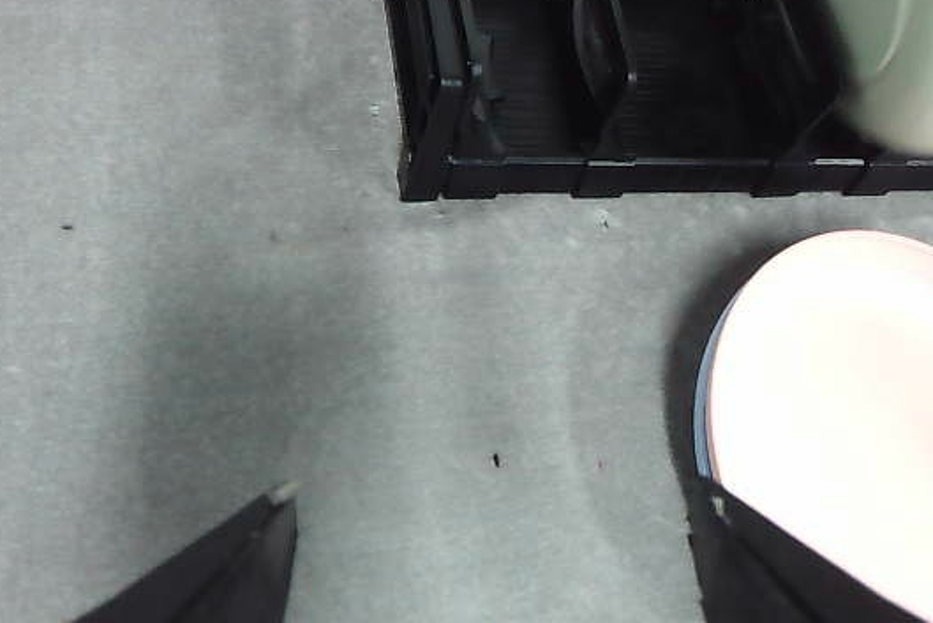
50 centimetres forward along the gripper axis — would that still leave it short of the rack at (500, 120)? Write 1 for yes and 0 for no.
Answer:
0
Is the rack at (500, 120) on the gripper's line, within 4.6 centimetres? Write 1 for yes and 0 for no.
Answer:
1
